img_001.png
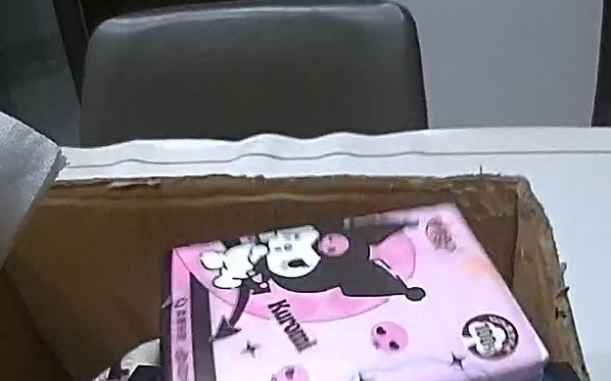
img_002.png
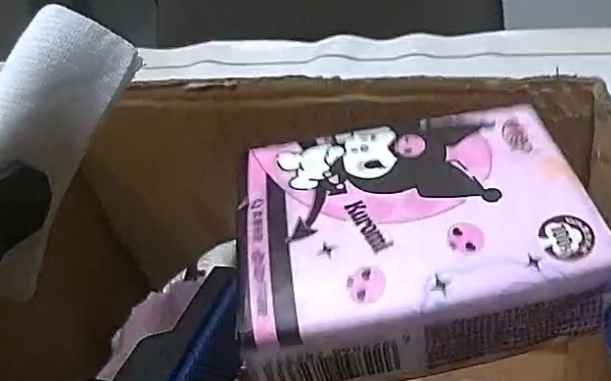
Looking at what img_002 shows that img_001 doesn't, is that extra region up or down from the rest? down
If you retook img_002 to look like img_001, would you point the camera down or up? up
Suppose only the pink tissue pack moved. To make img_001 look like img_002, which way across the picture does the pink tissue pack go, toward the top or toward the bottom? toward the top
